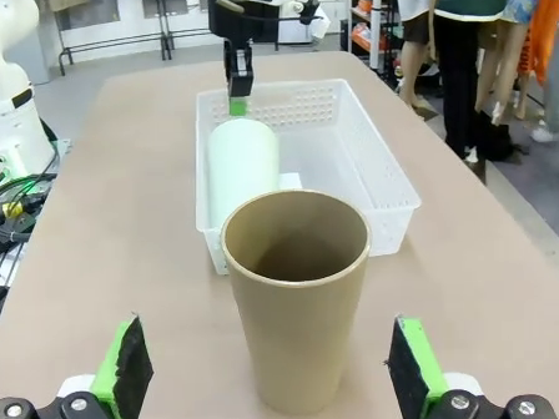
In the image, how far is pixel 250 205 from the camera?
0.286 m

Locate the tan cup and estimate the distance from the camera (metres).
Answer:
(296, 294), 0.228 metres

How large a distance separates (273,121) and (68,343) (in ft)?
1.350

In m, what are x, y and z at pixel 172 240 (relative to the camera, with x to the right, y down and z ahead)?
(-0.121, 0.035, 0.507)

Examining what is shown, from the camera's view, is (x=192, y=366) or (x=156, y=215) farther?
(x=156, y=215)

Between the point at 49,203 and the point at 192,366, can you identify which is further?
the point at 49,203

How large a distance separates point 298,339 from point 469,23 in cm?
187.5

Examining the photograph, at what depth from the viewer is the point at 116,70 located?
359.0 centimetres

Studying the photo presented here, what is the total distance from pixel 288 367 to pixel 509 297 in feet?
0.855

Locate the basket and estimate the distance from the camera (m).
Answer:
[371, 149], 0.535 m

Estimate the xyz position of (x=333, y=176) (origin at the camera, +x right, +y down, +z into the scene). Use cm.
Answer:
(7.2, -4.3, 59.8)

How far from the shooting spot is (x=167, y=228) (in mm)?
524

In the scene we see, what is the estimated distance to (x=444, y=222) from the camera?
0.510 m

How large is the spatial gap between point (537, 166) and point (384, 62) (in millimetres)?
1308

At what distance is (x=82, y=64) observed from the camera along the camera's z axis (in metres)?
3.833

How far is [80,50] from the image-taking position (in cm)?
372.9

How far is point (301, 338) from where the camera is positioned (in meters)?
0.254

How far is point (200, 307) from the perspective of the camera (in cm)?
42.4

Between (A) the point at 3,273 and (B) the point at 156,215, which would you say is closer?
(B) the point at 156,215
